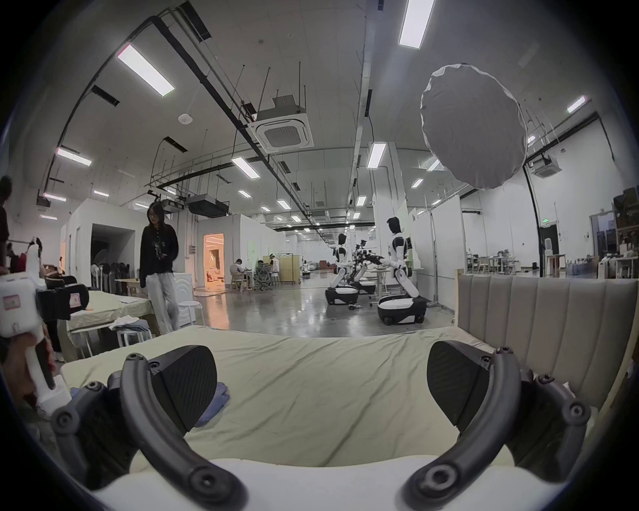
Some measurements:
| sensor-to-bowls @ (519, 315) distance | Bowls not visible. |
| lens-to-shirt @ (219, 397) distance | 0.46 m. |
